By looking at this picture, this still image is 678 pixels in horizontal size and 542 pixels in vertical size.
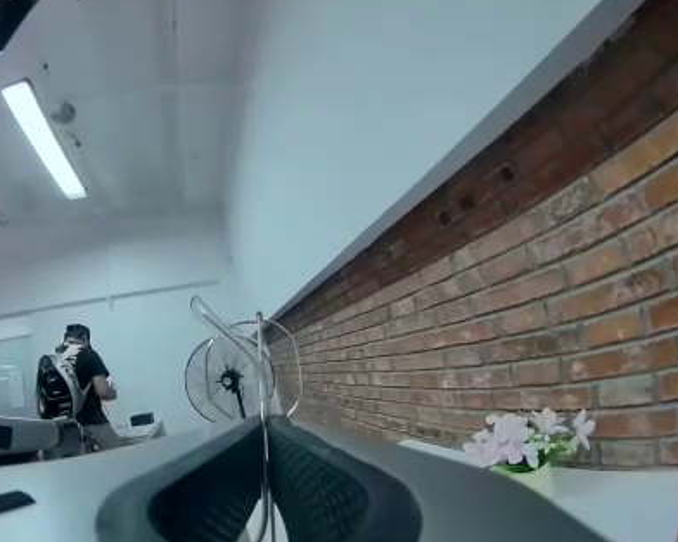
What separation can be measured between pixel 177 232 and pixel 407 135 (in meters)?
2.839

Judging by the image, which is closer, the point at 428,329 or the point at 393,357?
the point at 428,329

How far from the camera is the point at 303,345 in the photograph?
1665 millimetres

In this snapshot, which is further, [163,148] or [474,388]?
[163,148]

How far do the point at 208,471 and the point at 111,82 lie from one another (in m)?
2.345

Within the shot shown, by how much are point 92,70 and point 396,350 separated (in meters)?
2.441

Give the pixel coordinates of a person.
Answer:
(80, 380)

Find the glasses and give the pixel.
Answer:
(256, 361)

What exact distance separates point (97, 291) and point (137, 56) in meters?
2.313

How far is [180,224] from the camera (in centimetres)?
264.4

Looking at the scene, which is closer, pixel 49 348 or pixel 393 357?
pixel 393 357

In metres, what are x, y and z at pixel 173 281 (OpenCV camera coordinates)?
(-1.749, 0.100, 2.421)

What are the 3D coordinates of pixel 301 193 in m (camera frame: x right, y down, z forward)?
(-0.145, -0.324, 1.059)

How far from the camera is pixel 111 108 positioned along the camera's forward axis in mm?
1357

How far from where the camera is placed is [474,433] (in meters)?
0.628

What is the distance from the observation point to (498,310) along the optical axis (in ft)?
1.913

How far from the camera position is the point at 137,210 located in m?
2.454

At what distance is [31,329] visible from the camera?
1.542 m

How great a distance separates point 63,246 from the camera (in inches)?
76.52
